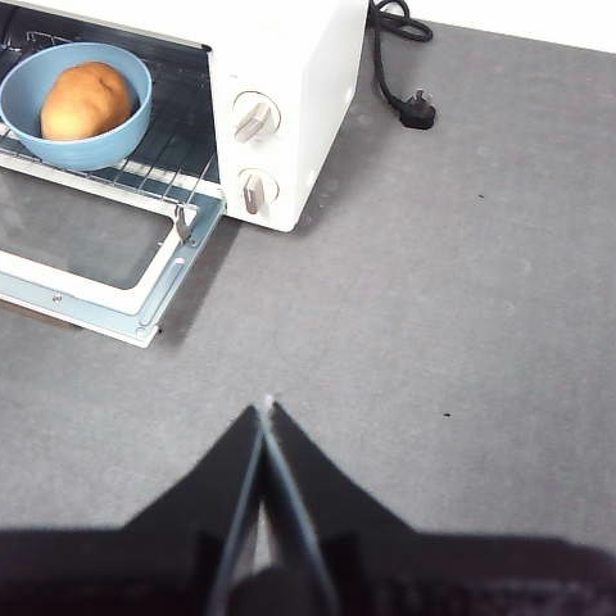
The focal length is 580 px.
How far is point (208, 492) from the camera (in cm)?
8.9
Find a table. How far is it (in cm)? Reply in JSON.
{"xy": [489, 322], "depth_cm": 50.8}
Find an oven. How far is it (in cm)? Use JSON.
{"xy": [284, 77], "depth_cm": 39.2}
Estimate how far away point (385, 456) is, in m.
0.445
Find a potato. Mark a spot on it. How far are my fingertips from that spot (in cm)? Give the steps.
Where the fingertips would meet: at (267, 417), depth: about 13.4 cm
Potato: at (85, 102), depth: about 44.3 cm
Ahead = object depth - fingertip depth = 44.3 - 13.4 = 30.9 cm
Right of the fingertips: about -13.9 cm
Down from the fingertips: about -18.2 cm
Straight-line distance = sqrt(ahead^2 + right^2 + down^2) = sqrt(30.9^2 + (-13.9)^2 + (-18.2)^2) = 38.5 cm
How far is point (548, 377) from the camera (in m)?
0.481
